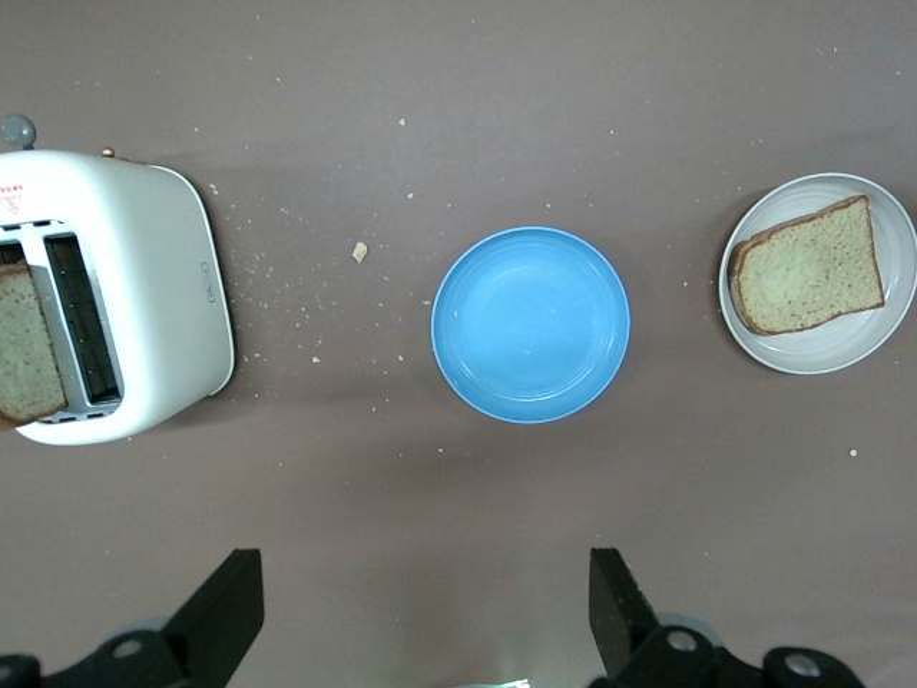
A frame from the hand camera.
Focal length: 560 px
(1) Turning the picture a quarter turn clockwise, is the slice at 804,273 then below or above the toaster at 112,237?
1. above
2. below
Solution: 2. below
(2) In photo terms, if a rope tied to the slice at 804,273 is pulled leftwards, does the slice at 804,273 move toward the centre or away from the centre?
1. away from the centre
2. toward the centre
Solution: 2. toward the centre
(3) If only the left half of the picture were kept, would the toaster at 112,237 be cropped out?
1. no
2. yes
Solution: 1. no
